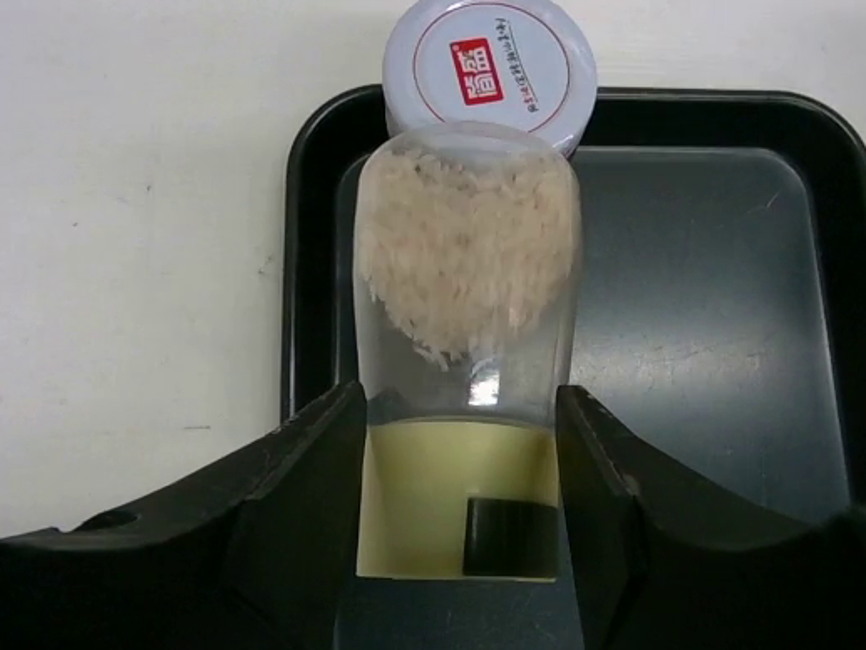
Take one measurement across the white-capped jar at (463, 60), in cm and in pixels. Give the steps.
True span ≈ 6.0 cm
Endpoints: (386, 52), (596, 74)
Span in the image = √((596 − 386)² + (74 − 52)²) = 211 px
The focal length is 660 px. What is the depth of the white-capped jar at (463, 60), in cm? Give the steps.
Depth = focal length × true span / span in the image = 660 × 6.0 / 211 = 18.8 cm
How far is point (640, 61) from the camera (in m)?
0.298
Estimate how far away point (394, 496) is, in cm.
12.6
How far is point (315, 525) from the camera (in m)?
0.103
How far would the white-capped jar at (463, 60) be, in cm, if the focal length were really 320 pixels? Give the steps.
Depth = focal length × true span / span in the image = 320 × 6.0 / 211 = 9.1 cm
